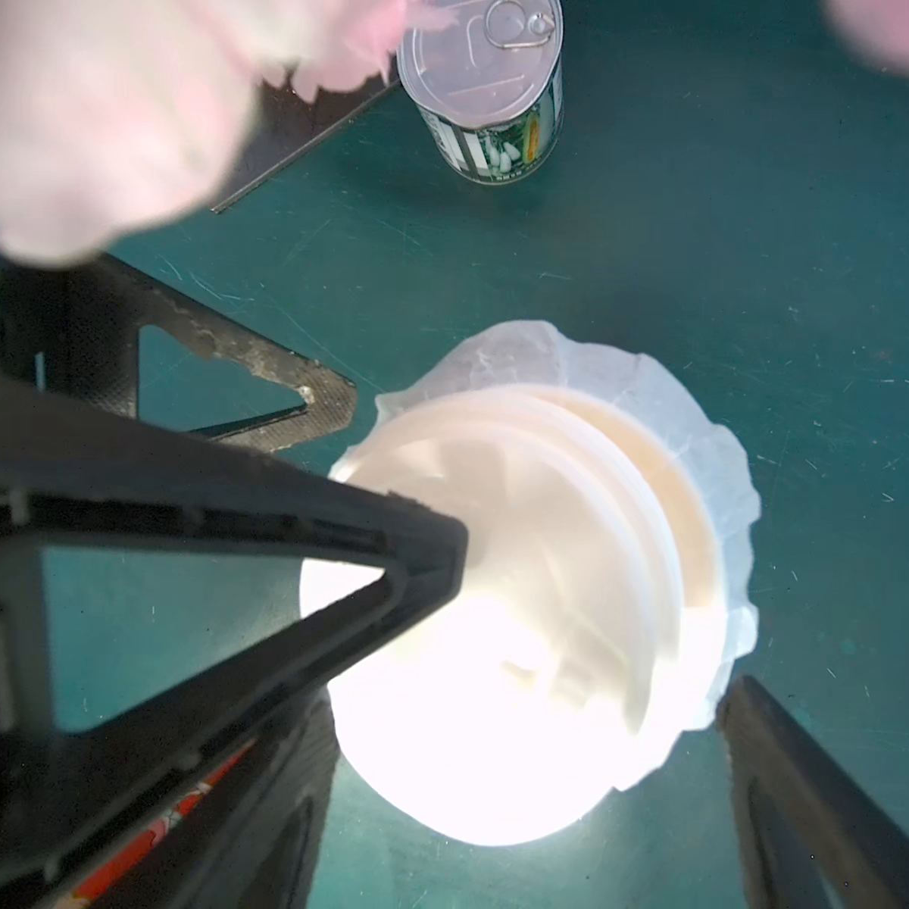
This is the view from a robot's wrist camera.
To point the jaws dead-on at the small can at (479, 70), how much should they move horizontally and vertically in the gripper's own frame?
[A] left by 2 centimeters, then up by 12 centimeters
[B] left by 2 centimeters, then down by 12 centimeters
A
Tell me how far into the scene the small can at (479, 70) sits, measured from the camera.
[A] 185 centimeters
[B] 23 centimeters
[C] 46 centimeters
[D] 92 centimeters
B
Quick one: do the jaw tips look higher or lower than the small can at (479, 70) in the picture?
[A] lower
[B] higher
A
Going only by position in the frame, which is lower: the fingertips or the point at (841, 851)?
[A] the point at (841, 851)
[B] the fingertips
A
